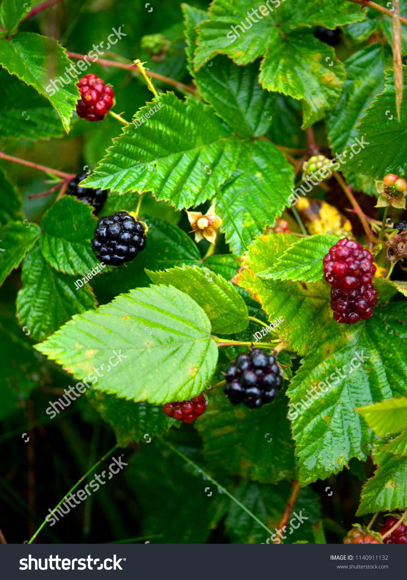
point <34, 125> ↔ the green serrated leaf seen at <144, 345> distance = 6.0 in.
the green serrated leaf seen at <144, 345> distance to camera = 9.0 in.
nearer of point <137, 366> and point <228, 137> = Point <137, 366>.
